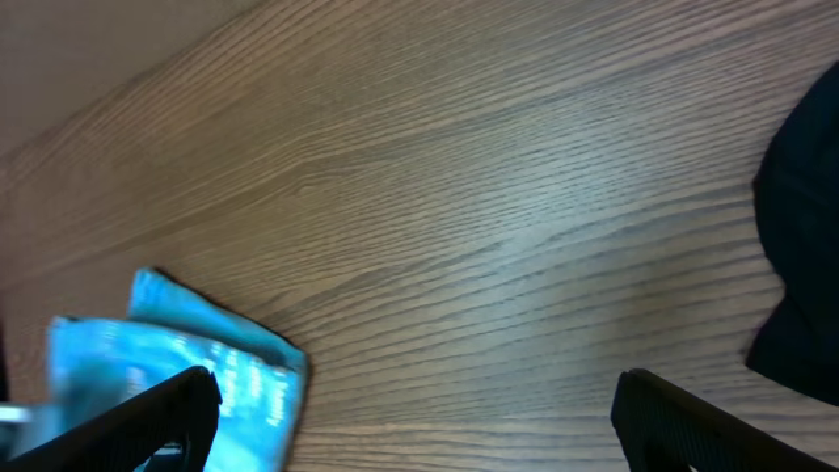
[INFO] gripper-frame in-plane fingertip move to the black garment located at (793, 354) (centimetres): right: 20.6, down: 8.4
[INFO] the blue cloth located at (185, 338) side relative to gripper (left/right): left
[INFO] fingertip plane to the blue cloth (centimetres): 24.5
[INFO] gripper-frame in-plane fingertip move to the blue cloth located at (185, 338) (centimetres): left: 21.6, down: 18.1
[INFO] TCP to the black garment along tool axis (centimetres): 11.2
